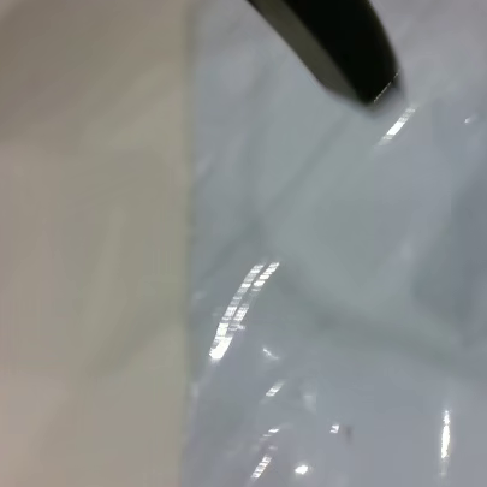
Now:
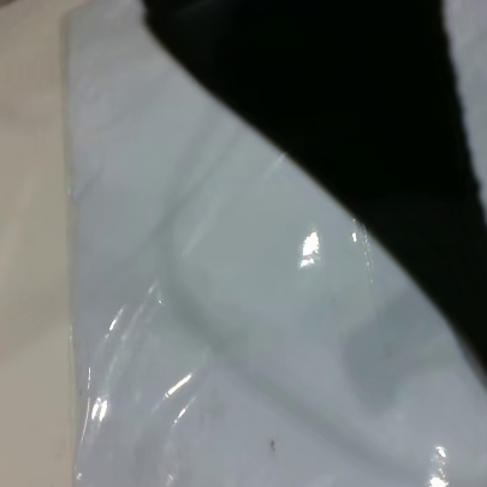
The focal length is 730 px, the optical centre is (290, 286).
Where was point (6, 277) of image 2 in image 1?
[109, 295]
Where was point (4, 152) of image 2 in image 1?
[92, 183]
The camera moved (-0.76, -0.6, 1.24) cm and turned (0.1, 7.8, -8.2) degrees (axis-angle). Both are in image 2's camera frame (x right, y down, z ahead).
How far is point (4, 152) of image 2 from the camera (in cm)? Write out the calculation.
Same point in image 1: (92, 183)
Lens distortion: small
Without the rotation = (92, 183) rotated by (-0.1, -7.8, 8.2) degrees = (-1, 144)
Parallax in y = 144 - 152 = -8 px, too small to triangulate
Estimated depth ≈ 32.3 cm
